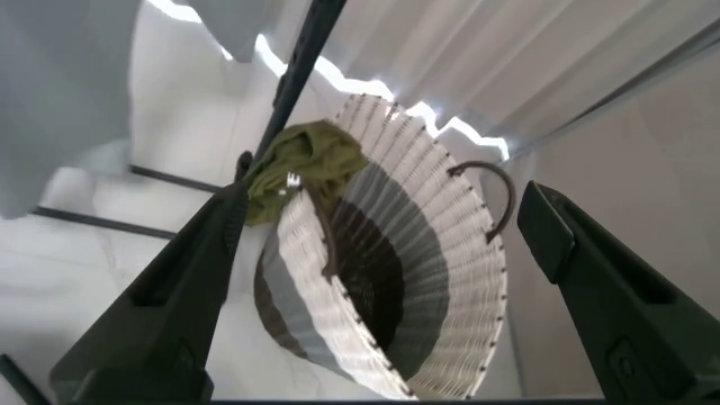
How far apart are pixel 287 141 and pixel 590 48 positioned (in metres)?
1.06

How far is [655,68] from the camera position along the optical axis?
110.8 centimetres

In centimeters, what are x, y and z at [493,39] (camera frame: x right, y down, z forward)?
(41.2, -49.8, 111.8)

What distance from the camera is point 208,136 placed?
3.196 feet

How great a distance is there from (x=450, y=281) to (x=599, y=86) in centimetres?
96.4

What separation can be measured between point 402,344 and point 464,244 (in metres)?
0.24

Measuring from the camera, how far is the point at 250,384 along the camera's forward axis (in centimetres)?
77.7

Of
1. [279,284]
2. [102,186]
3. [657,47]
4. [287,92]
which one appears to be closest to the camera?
[287,92]

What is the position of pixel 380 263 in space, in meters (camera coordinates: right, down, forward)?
(0.054, 0.159, 0.934)

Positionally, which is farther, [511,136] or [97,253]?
[511,136]

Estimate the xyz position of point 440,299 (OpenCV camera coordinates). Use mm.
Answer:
(160, 195, 723)

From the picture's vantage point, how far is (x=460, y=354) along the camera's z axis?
1.899 ft

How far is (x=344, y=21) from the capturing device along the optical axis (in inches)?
44.24

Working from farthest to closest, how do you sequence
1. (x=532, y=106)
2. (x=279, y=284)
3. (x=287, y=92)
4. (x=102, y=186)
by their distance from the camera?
(x=532, y=106)
(x=102, y=186)
(x=279, y=284)
(x=287, y=92)

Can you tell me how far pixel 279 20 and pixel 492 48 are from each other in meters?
0.67

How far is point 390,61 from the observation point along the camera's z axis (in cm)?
123.9

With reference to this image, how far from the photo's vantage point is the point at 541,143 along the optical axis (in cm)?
127.9

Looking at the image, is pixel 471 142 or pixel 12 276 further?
pixel 471 142

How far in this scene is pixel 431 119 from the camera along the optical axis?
144.3 cm

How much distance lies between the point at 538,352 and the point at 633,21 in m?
0.99

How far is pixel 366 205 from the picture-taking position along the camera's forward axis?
894mm

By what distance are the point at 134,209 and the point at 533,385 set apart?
3.841ft

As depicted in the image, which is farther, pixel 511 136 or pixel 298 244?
pixel 511 136
